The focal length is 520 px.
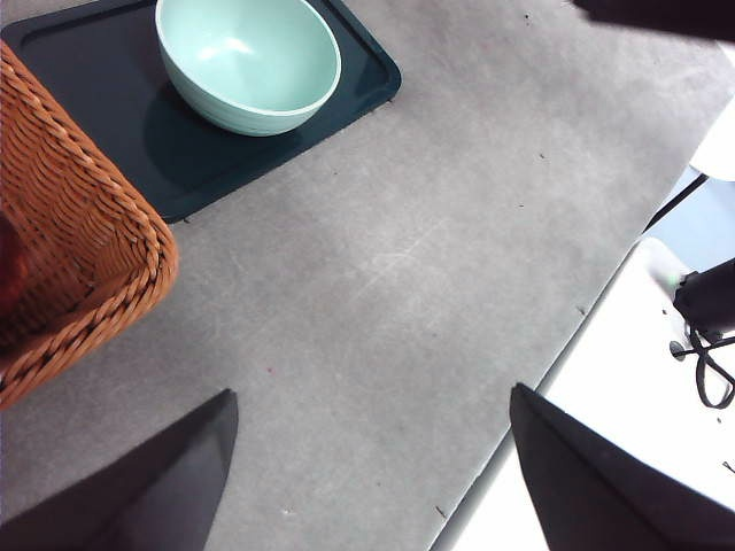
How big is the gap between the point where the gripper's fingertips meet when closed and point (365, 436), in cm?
22.0

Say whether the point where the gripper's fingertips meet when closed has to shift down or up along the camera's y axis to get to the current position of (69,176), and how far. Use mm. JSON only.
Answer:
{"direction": "up", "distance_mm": 81}

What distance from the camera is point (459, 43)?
1.737 ft

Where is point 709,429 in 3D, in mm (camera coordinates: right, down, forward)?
(293, 136, 462)

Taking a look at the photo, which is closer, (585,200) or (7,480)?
(7,480)

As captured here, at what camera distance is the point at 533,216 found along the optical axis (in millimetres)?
476

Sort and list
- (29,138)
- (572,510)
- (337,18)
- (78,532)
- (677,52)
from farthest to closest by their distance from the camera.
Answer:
1. (677,52)
2. (337,18)
3. (29,138)
4. (572,510)
5. (78,532)

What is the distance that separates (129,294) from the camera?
243 millimetres

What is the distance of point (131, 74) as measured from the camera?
0.358 meters

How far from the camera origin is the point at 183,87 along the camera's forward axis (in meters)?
0.328

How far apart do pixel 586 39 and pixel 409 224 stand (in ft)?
1.328

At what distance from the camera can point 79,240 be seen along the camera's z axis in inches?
11.14

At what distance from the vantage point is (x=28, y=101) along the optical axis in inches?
10.28

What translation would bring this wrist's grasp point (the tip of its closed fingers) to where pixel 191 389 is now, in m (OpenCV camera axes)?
(-0.107, 0.035, 0.176)

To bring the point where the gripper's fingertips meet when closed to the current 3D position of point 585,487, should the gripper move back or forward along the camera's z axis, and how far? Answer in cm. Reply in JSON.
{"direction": "back", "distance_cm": 3.7}

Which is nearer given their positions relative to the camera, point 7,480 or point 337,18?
point 7,480

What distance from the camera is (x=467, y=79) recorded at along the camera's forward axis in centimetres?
51.3

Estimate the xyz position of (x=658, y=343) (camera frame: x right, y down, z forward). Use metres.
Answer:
(0.256, 0.061, 0.476)

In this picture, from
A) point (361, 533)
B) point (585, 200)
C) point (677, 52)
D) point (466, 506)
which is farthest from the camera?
point (677, 52)

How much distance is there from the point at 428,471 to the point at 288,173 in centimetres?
22.9

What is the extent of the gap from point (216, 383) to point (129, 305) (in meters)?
0.083

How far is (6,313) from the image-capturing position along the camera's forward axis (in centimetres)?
26.9

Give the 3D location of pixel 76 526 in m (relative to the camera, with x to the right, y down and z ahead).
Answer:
(-0.041, 0.034, 0.071)

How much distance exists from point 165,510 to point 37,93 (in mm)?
257

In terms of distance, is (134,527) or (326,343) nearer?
(134,527)

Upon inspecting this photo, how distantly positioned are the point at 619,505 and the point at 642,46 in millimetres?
770

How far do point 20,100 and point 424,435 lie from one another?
0.984ft
